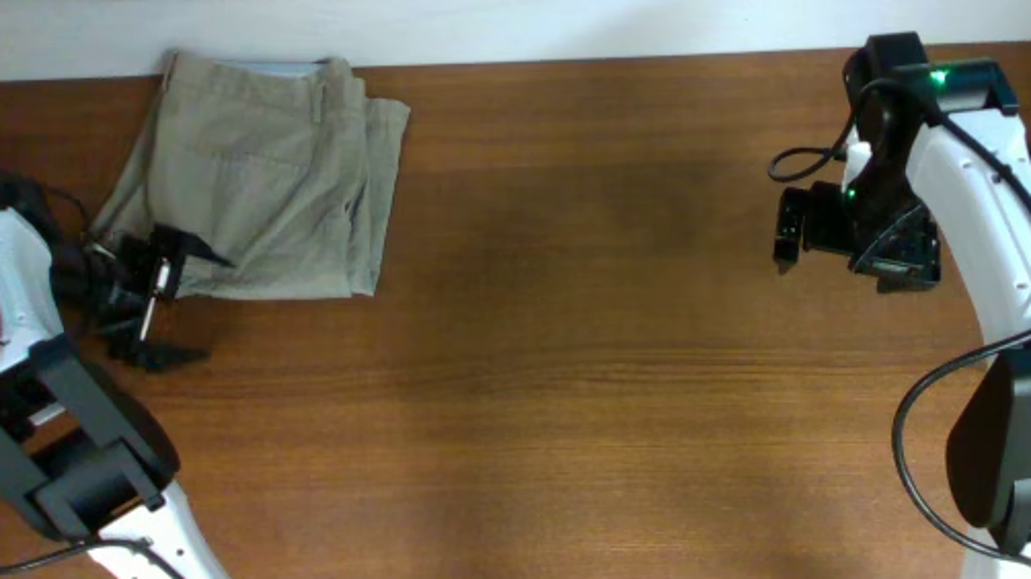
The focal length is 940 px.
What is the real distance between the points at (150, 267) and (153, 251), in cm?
1.6
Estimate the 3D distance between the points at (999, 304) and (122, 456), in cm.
56.7
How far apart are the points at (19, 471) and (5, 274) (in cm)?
15.4
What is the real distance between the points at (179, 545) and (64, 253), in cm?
32.1
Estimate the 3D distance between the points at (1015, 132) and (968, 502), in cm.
23.4
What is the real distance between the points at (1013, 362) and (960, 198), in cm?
13.1
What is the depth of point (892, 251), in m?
0.78
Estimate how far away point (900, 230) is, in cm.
74.4
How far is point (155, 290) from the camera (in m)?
0.87
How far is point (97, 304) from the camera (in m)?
0.84
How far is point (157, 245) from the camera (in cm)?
87.2
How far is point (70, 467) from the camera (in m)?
0.62
